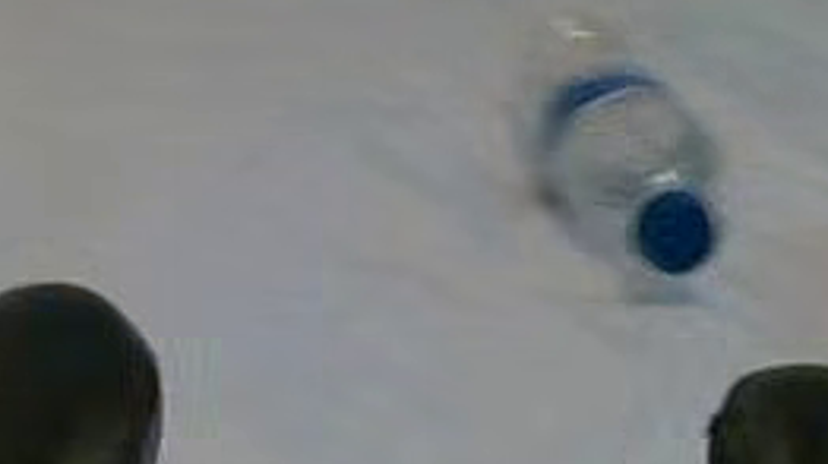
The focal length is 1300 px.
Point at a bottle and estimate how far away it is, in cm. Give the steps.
Pixel: (621, 159)
Endpoints: (550, 204), (679, 101)
Size in the image = √((679 − 550)² + (204 − 101)²) = 165 px
True size ≈ 6.5 cm
Depth = focal length × true size ÷ size in the image = 1300 × 6.5 ÷ 165 = 51.2 cm
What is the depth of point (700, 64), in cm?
69.4
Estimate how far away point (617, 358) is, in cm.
45.2
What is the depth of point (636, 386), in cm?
44.0
